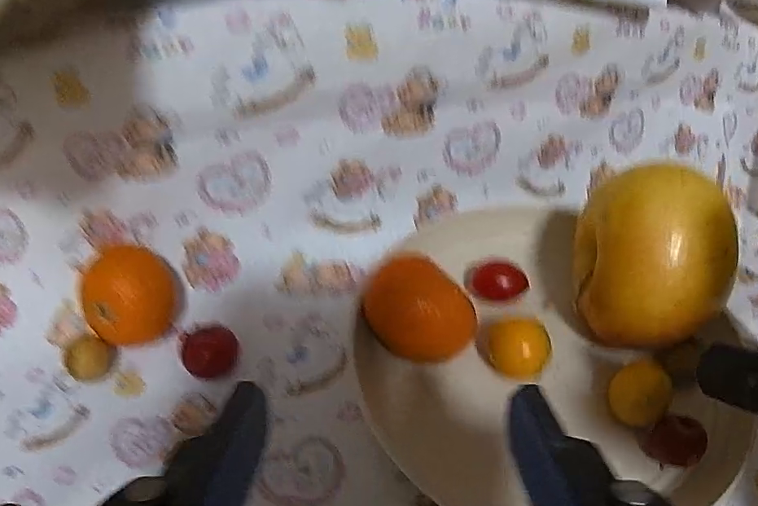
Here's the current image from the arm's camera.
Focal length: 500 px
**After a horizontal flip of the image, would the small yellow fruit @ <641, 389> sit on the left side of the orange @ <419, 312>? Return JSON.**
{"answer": "yes"}

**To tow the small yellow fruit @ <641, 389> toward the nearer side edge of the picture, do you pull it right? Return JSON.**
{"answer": "yes"}

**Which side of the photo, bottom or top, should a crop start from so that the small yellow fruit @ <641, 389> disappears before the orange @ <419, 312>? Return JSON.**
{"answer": "bottom"}

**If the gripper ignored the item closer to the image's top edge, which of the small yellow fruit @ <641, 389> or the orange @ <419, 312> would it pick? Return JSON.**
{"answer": "the small yellow fruit"}

